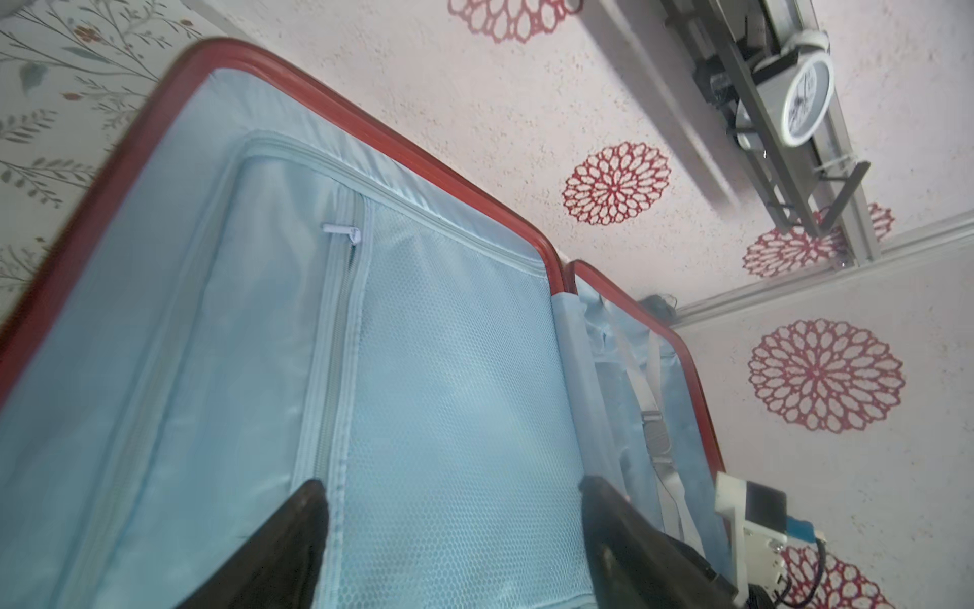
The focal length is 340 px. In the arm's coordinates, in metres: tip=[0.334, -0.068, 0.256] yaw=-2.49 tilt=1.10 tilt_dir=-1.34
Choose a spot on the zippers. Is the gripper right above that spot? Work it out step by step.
Zippers: at (343, 233)
Going straight down, the gripper lands at: (320, 495)
Offset right in the image ≈ -0.014 m, ignoring height (the point only appears right of the landing spot because of the viewpoint)
Offset up in the image ≈ 0.150 m
Image right, in the arm's axes = (cos(yaw), sin(yaw)) = (cos(-2.49), sin(-2.49)) = (-0.795, -0.606)
Image up, in the arm's axes = (-sin(yaw), cos(yaw)) = (0.606, -0.795)
Move = offset right × image right + offset up × image up = -0.014 × (-0.795, -0.606) + 0.150 × (0.606, -0.795) = (0.102, -0.111) m
Target = tip + move = (0.334, -0.068) + (0.102, -0.111) = (0.436, -0.179) m
Distance to move = √(0.102² + (-0.111)²) = 0.151 m
Lined up (within 0.02 m)? 0.151 ≥ 0.02, so no
